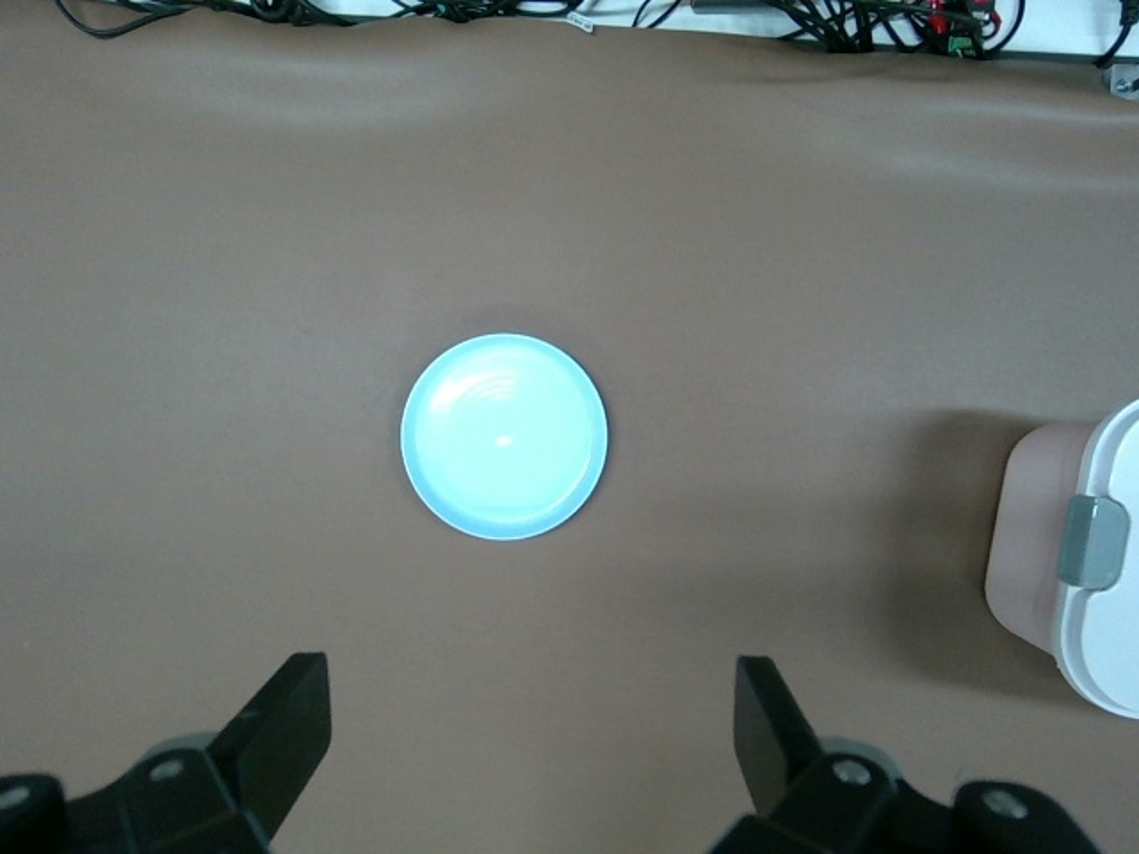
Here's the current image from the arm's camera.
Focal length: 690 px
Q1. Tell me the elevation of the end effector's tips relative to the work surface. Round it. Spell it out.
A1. Nineteen inches

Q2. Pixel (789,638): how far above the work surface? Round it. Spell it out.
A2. Zero inches

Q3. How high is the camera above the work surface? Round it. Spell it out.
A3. Twenty-five inches

